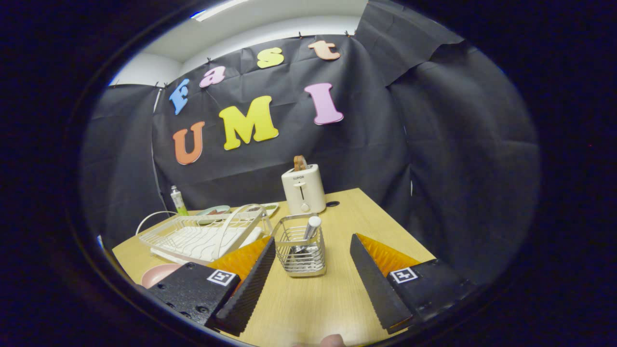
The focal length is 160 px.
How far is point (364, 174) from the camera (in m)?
0.802
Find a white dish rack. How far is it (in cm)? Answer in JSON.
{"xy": [203, 236], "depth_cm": 36.5}
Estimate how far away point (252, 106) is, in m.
0.763
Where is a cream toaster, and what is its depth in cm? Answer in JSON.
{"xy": [303, 188], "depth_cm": 47.1}
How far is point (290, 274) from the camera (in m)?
0.214
